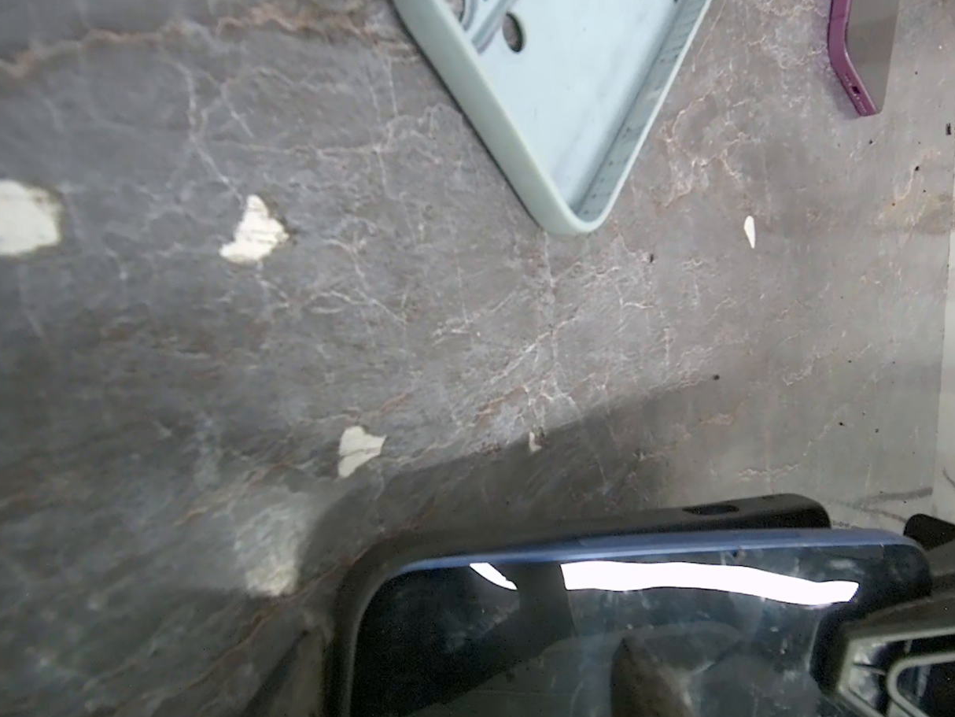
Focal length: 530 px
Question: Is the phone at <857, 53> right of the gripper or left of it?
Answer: Right.

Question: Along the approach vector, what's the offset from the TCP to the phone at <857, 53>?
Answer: Approx. 22.9 centimeters.

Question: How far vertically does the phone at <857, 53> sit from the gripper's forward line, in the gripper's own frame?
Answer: Up by 9.6 centimeters.

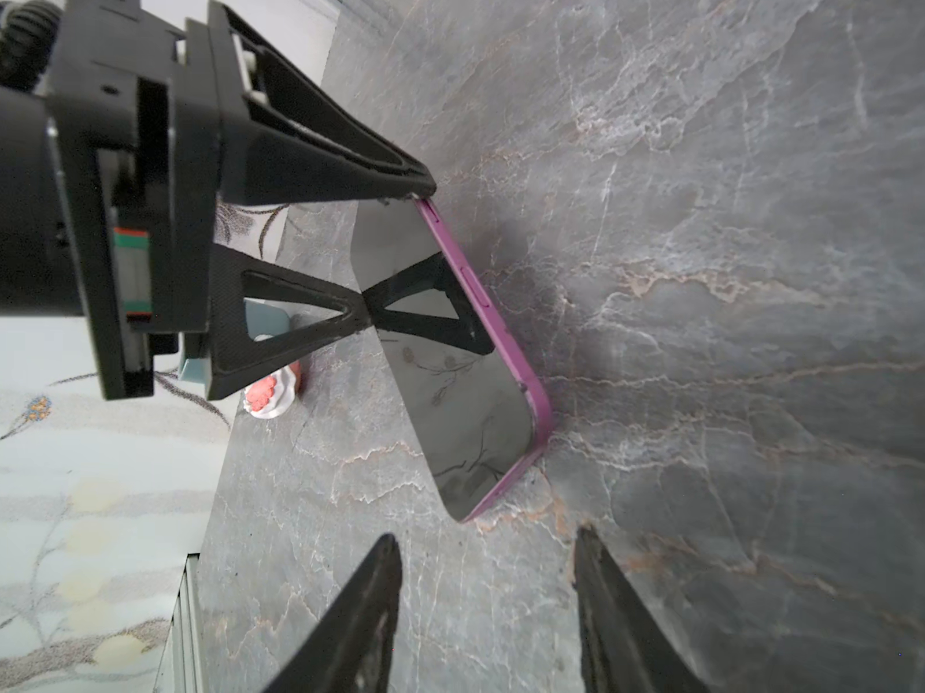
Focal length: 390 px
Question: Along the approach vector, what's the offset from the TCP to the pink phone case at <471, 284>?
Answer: Approx. 6.4 centimeters.

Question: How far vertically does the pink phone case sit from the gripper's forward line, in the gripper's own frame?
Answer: Up by 4.1 centimeters.

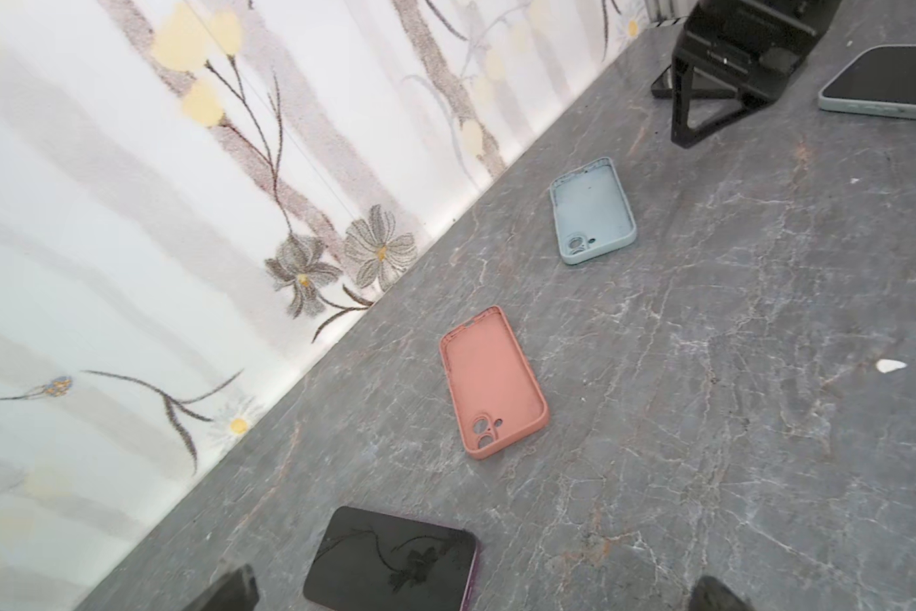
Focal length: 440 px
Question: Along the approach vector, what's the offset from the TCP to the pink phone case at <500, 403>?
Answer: Approx. 25.3 centimeters.

